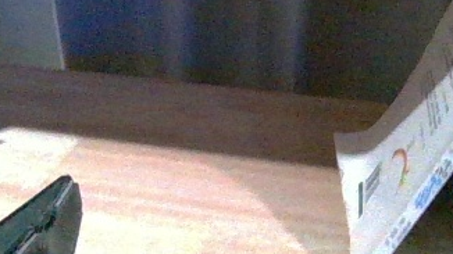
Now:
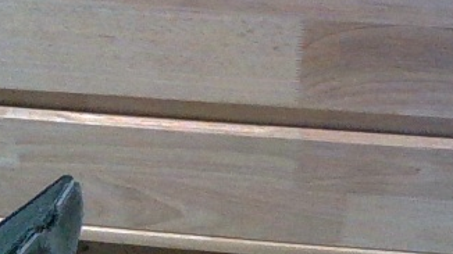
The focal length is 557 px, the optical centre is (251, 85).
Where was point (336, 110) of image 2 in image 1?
out of view
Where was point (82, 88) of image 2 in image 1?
out of view
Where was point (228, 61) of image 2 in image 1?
out of view
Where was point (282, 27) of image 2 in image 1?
out of view
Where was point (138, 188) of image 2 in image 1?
out of view
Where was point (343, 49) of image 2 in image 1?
out of view
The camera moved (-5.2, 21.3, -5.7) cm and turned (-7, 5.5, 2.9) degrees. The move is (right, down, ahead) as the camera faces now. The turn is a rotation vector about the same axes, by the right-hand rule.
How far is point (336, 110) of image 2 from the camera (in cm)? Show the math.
In image 1: out of view, so can't triangulate
Depth by eye ≈ 46.3 cm
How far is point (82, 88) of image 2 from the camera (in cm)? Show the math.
In image 1: out of view, so can't triangulate
Depth by eye ≈ 46.9 cm
